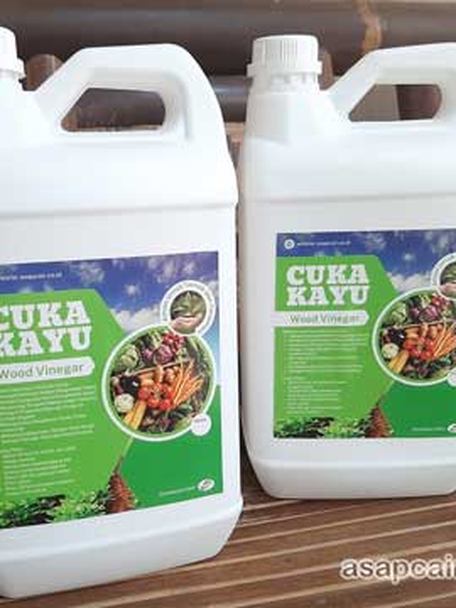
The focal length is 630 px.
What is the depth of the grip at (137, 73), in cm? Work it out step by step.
Endpoints: (27, 93), (215, 93)
Physical span ~ 11.8 cm
Span in pixels = 215 - 27 = 188 px
Distance = focal length * physical span / span in pixels = 630 * 11.8 / 188 = 39.5 cm
